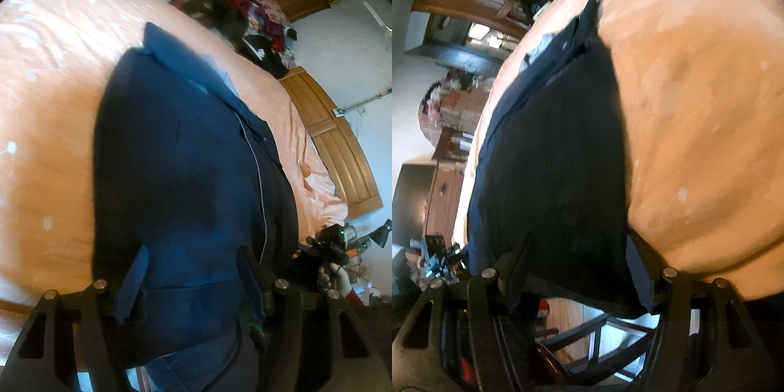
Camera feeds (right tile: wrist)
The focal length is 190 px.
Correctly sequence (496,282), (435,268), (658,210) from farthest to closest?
1. (435,268)
2. (658,210)
3. (496,282)

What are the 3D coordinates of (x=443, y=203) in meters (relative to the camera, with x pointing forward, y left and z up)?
(1.232, 1.210, -0.071)

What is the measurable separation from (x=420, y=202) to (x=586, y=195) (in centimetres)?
192.5

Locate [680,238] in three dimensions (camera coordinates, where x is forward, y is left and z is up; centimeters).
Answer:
(8.7, -4.8, -2.2)

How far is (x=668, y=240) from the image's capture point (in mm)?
91

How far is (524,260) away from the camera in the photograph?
0.092 meters

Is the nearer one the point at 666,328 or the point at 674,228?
the point at 666,328

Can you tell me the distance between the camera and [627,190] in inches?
4.57

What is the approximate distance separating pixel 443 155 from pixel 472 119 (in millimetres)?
518

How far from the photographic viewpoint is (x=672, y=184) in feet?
0.303

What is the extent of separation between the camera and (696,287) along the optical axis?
0.065 metres

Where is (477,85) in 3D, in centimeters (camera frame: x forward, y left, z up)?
(170.6, 134.7, 135.5)

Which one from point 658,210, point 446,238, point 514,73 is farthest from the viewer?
point 446,238

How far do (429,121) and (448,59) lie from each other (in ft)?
3.329

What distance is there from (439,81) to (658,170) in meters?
2.664

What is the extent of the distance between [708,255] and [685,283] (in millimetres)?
22

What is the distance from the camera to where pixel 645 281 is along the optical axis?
0.073 metres

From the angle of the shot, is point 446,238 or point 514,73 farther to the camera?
point 446,238

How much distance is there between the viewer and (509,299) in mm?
64

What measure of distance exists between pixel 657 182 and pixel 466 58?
120.28 inches

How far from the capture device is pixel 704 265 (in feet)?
0.247

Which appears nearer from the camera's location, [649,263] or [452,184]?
[649,263]

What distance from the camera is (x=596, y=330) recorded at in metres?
0.396
